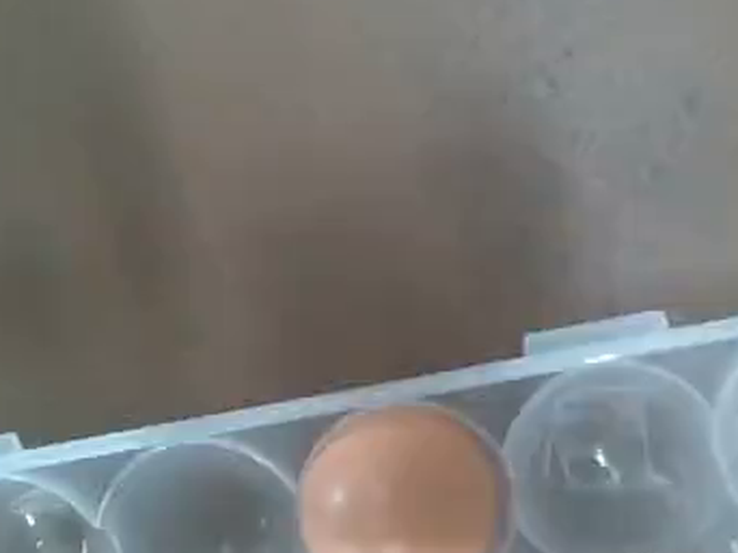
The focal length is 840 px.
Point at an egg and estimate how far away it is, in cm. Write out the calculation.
Position in the image: (400, 482)
Edge pixels: (301, 505), (499, 505)
Size in the image = 499 - 301 = 198 px
Actual size: about 4.3 cm
Depth = focal length * actual size / size in the image = 840 * 4.3 / 198 = 18.2 cm
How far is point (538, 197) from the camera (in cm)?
20.4
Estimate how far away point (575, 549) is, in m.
0.19
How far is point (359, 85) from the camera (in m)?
0.20
